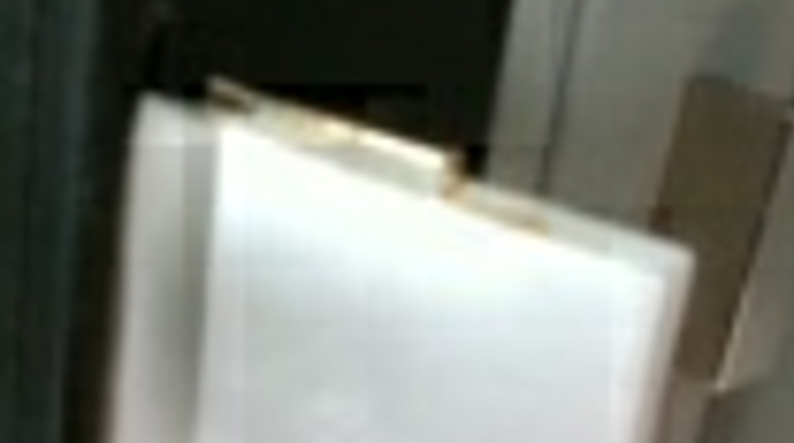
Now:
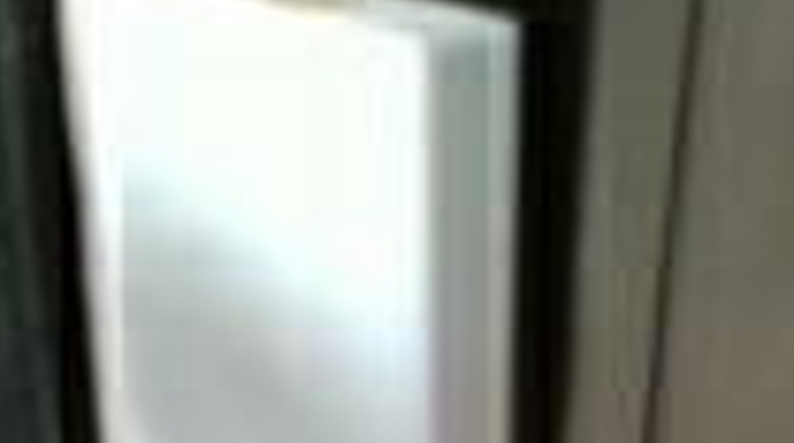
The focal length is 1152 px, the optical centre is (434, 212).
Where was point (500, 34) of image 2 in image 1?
[683, 262]
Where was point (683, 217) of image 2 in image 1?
hidden
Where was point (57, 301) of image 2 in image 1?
[81, 408]
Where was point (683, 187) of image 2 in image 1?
hidden
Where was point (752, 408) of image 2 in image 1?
hidden
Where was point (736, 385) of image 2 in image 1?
hidden
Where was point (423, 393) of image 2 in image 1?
out of view
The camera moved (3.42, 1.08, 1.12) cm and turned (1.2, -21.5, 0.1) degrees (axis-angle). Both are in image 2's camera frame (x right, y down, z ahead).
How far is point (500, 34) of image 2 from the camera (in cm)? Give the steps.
In image 1: (683, 262)
Lens distortion: small
Corrected for the turn = (683, 262) rotated by (-1.2, 21.5, -0.1) degrees = (1203, 296)
Disparity in x = 1203 − 500 = 703 px
Pixels from centre = 1203 − 434 = 769 px
Depth = (focal length × move right − pixels from centre × move ahead) ÷ disparity = (1152 × 3.42 − 769 × 1.12) ÷ 703 = (3939.84 − 861.28) ÷ 703 = 3078.56 ÷ 703 = 4.4 cm
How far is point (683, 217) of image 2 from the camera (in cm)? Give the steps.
In image 1: hidden, so can't triangulate
Depth by eye ≈ 10.5 cm
